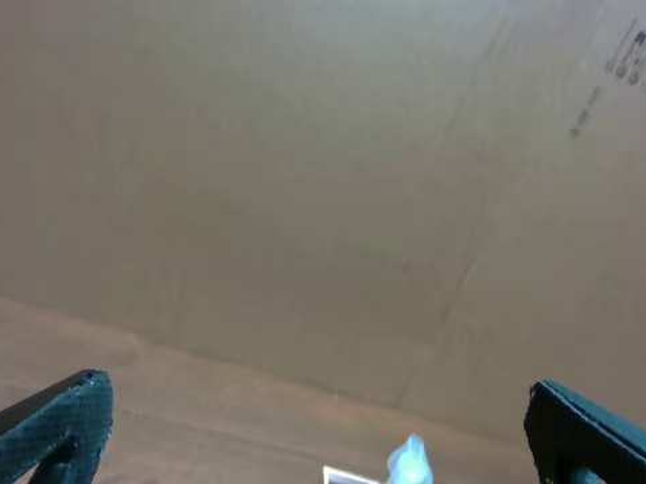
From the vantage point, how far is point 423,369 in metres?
0.74

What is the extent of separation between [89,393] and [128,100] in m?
0.55

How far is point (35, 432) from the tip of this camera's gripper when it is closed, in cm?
5.2

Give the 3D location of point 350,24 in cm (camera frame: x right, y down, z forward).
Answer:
(3.5, -27.9, 56.0)

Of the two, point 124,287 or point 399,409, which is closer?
point 124,287

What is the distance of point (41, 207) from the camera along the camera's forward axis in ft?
1.87

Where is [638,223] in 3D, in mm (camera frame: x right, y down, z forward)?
(518, -30, 716)

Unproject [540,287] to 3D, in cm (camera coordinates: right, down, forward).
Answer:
(36.0, 7.5, 72.5)

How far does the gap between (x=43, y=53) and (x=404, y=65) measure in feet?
1.48

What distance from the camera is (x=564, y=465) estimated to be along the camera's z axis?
0.08m

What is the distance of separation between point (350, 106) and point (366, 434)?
472 millimetres

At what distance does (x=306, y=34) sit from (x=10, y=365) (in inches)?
20.92

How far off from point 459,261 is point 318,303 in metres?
0.23

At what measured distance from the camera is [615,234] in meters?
0.71

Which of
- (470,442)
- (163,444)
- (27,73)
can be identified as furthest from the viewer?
(470,442)

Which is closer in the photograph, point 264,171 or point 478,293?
point 264,171

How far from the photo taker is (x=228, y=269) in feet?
2.08

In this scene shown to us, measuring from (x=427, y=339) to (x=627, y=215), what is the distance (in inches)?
15.03

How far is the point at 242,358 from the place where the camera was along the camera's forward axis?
0.68 metres

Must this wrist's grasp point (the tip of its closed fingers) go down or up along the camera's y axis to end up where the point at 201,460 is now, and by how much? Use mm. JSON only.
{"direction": "down", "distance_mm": 206}

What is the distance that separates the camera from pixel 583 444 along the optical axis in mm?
77

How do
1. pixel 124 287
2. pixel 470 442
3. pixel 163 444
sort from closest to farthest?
pixel 163 444, pixel 124 287, pixel 470 442

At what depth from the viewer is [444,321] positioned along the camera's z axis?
0.72m

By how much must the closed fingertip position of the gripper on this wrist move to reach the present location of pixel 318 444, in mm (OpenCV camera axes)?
(-4, 237, 486)

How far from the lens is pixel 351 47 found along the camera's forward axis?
56.8cm

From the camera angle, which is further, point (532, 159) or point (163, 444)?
point (532, 159)

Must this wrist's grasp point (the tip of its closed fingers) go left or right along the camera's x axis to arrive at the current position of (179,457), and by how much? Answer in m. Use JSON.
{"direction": "left", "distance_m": 0.153}
